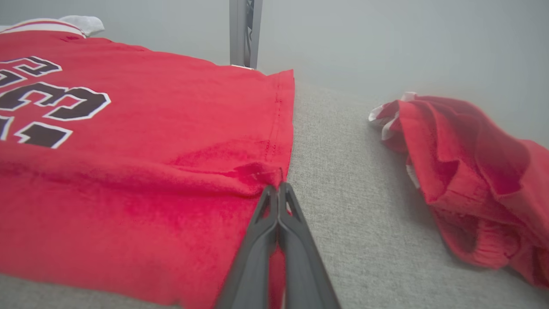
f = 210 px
By my estimate, pixel (508, 162) is 95 millimeters from the camera.
In this photo, of pixel (338, 126) and pixel (332, 104), the more distant one is pixel (332, 104).
Pixel (175, 139) has a depth from the camera of 144 millimeters.
The depth at pixel (122, 92) is 173 millimeters.
The depth of pixel (221, 177) is 119 millimeters.
Pixel (429, 148) is at a depth of 133 millimeters.
